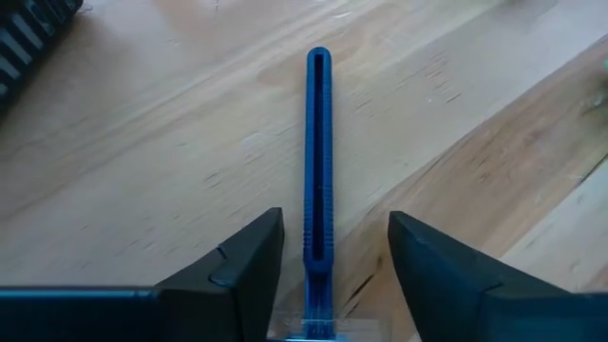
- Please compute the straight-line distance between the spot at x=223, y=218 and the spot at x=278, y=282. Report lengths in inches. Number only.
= 1.1
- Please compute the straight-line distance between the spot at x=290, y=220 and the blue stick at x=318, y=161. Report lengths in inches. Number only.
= 0.9
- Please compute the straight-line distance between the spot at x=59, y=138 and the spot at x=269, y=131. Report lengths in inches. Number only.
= 2.8
